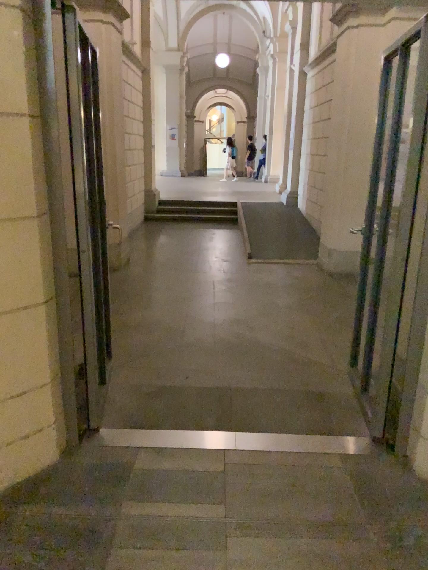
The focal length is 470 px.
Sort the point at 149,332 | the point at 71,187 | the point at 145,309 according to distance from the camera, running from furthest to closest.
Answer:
the point at 145,309
the point at 149,332
the point at 71,187

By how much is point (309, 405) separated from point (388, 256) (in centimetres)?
107

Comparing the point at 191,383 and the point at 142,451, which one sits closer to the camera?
the point at 142,451

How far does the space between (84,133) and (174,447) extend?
163 centimetres

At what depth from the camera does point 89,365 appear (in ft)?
8.27

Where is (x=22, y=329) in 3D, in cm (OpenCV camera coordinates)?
(-85, 23, 211)

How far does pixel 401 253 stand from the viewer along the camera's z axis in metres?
2.33

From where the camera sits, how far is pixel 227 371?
3338 millimetres

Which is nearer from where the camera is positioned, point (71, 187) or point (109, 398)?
point (71, 187)

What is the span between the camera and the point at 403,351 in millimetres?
2422

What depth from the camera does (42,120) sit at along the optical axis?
6.82 ft

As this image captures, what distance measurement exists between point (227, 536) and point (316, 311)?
9.50 feet

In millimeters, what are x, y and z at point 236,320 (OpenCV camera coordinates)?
(210, 380, 4289)

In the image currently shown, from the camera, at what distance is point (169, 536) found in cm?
191

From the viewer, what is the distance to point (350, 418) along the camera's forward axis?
9.07ft

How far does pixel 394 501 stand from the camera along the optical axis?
2137 millimetres

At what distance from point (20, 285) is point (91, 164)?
662mm

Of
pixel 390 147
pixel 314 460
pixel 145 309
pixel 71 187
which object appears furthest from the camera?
pixel 145 309

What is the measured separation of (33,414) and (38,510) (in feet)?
1.35

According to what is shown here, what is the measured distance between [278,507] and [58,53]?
2.21 metres

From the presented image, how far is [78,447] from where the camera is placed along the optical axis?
8.07 ft

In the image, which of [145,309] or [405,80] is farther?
[145,309]

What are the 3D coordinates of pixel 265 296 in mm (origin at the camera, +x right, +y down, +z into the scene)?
(546, 182, 4953)
